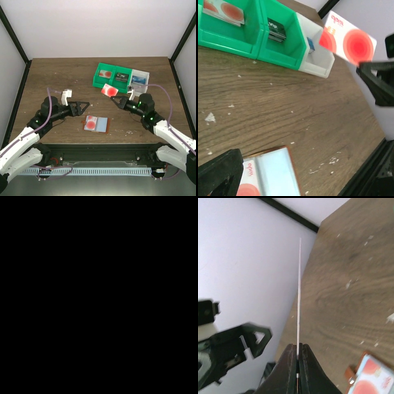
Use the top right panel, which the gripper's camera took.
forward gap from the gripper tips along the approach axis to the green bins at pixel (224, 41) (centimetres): 25.7
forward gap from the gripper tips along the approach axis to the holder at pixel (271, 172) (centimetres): 13.2
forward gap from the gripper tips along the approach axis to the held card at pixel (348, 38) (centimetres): 16.3
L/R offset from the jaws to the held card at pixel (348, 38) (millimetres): 45 right
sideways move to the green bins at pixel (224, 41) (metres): 0.178 left
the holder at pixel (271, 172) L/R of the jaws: left
